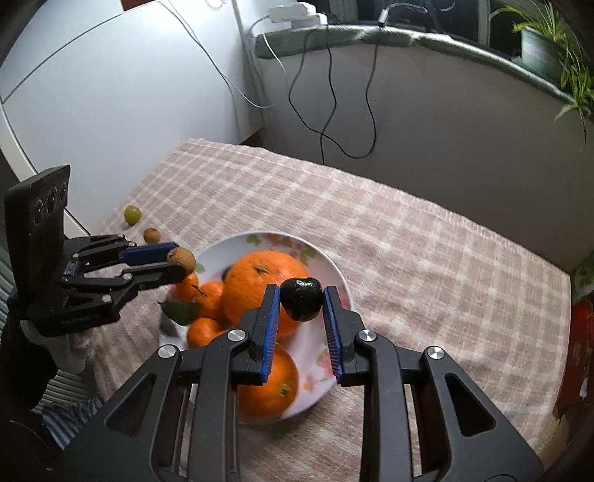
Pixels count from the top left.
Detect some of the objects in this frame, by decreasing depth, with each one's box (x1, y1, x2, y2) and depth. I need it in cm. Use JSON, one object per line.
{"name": "green grape", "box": [124, 205, 141, 226], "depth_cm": 32.1}
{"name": "large orange fruit", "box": [194, 281, 224, 320], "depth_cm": 18.9}
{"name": "white floral plate", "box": [159, 231, 353, 419], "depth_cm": 17.1}
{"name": "large orange fruit", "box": [187, 317, 226, 348], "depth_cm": 16.5}
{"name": "large orange fruit", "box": [222, 251, 310, 338], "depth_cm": 16.3}
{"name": "large orange fruit", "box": [238, 343, 299, 423], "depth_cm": 10.1}

